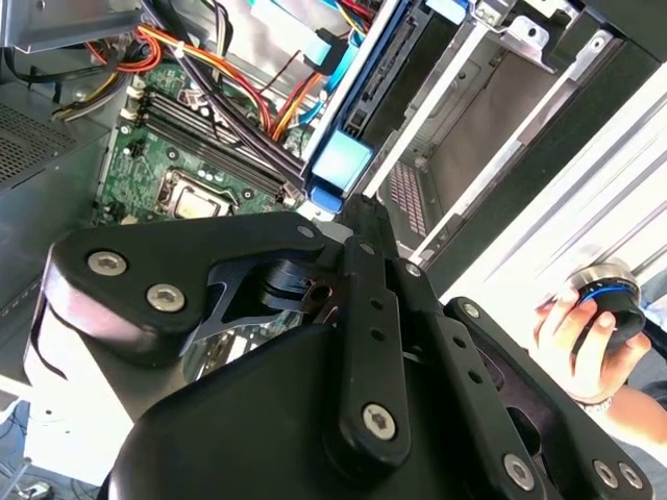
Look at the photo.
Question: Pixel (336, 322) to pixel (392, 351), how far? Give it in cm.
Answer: 1.7 centimetres

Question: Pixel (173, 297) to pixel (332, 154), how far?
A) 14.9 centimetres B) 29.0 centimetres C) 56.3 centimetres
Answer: A

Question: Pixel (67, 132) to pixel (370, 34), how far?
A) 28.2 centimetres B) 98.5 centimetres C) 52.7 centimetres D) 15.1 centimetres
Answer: A

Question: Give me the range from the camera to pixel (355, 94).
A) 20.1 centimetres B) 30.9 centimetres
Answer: A

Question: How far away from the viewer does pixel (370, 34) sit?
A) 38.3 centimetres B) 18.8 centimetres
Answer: B

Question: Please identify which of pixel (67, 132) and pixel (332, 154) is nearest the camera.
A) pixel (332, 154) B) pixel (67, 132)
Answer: A

